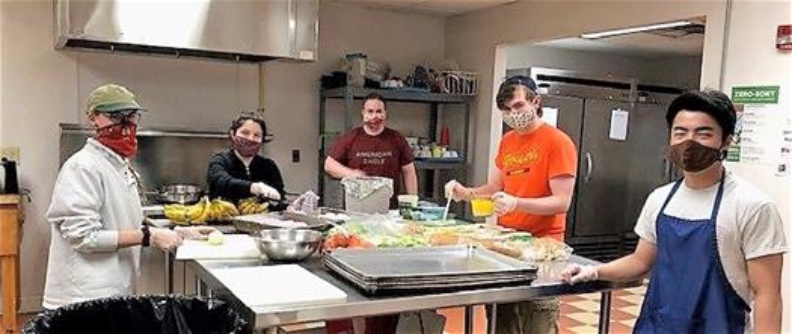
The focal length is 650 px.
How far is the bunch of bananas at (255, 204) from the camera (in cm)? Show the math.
Opposite edges: (237, 207), (269, 204)
Physical size ≈ 14.3 cm
Apparent size = √((269 - 237)² + (207 - 204)²) = 32 px
Distance from the camera = focal length × physical size / apparent size = 650 × 14.3 / 32 = 290.5 cm
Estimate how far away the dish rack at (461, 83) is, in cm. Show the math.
Opposite edges: (441, 79), (477, 81)
Physical size ≈ 28.8 cm
Apparent size = √((477 - 441)² + (81 - 79)²) = 36 px
Distance from the camera = focal length × physical size / apparent size = 650 × 28.8 / 36 = 520.0 cm
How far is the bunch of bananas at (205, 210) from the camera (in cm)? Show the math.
Opposite edges: (163, 214), (236, 207)
Physical size ≈ 30.6 cm
Apparent size = √((236 - 163)² + (214 - 207)²) = 73 px
Distance from the camera = focal length × physical size / apparent size = 650 × 30.6 / 73 = 272.5 cm
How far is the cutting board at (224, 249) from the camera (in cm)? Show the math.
Opposite edges: (176, 248), (259, 247)
Physical size ≈ 25.8 cm
Apparent size = √((259 - 176)² + (248 - 247)²) = 83 px
Distance from the camera = focal length × physical size / apparent size = 650 × 25.8 / 83 = 202.0 cm
